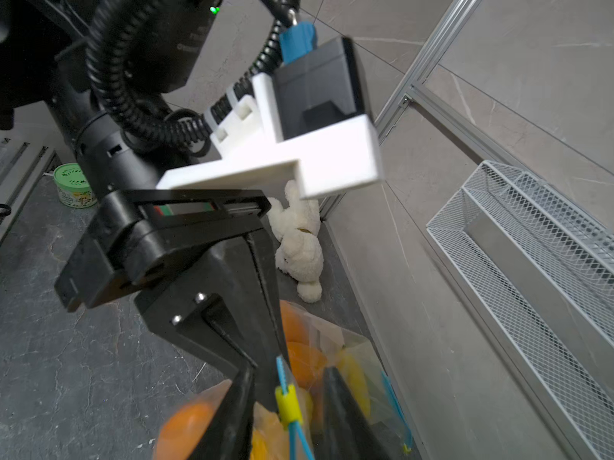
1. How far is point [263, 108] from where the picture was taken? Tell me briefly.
Roughly 0.088 meters.
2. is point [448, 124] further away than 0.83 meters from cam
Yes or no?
no
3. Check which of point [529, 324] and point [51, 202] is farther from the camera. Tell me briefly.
Looks like point [51, 202].
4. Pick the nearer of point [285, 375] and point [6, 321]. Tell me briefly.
Point [285, 375], I think.
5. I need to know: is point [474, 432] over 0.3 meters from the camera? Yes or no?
yes
